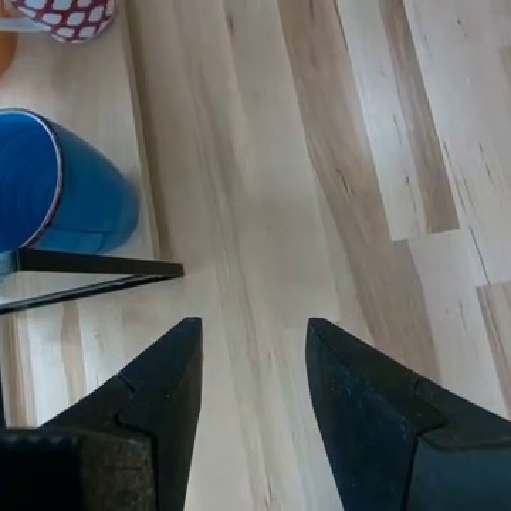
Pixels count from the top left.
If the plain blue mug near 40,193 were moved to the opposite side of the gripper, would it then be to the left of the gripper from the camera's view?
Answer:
no
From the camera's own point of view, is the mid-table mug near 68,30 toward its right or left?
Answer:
left
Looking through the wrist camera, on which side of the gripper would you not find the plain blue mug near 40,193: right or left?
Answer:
right
